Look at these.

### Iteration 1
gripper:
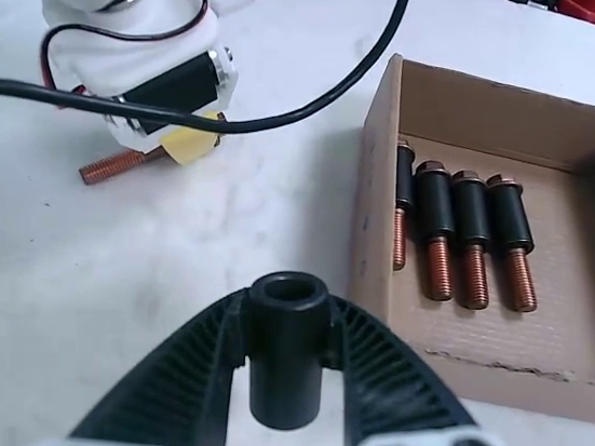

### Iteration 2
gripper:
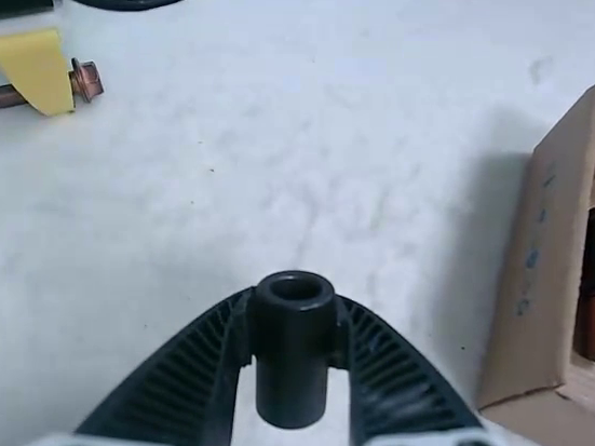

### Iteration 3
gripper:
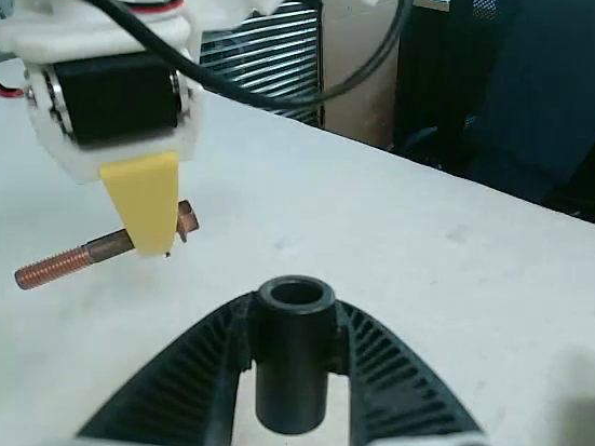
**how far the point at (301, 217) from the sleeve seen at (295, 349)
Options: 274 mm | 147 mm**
274 mm

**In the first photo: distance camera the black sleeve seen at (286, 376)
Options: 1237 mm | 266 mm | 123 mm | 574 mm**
123 mm

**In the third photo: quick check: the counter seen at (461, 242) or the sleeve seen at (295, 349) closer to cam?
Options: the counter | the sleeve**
the sleeve

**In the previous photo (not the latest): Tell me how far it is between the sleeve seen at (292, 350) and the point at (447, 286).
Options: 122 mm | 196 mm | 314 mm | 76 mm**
122 mm

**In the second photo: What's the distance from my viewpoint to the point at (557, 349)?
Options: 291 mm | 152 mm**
152 mm

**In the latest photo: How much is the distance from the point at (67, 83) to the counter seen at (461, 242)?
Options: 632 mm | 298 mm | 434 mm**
298 mm

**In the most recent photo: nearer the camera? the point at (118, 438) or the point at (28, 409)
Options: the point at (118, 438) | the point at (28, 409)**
the point at (118, 438)

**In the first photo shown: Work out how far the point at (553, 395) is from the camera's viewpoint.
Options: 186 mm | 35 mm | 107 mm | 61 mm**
186 mm

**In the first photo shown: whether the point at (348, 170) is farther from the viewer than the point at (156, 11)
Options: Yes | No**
Yes

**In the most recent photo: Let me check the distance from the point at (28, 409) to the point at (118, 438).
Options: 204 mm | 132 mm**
204 mm

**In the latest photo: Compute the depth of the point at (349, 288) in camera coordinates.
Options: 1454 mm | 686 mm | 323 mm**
323 mm

